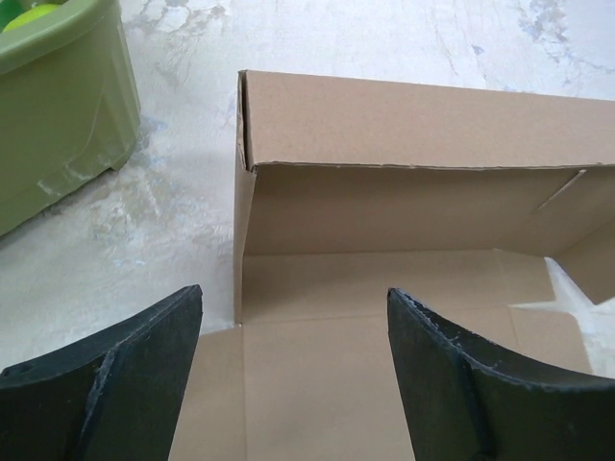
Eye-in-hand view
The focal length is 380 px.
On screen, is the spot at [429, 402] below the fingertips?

Yes.

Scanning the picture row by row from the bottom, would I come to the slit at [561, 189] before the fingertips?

No.

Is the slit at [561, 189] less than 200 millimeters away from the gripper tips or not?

No.

